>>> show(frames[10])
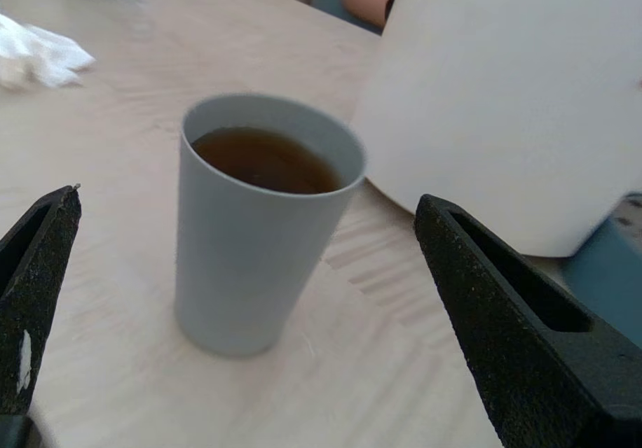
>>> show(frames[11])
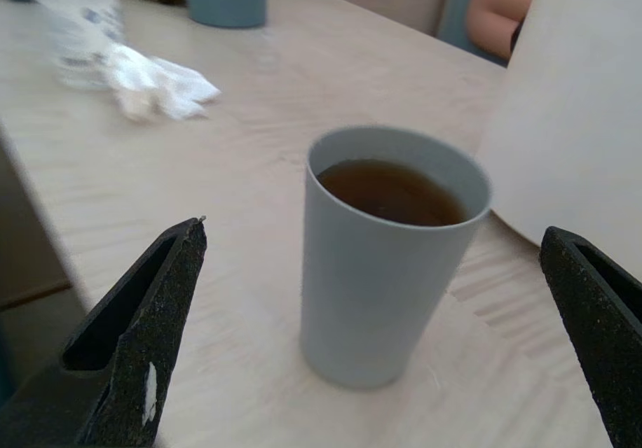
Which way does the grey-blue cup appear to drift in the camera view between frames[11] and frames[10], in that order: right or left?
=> left
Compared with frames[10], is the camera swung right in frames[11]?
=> no
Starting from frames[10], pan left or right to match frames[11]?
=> left
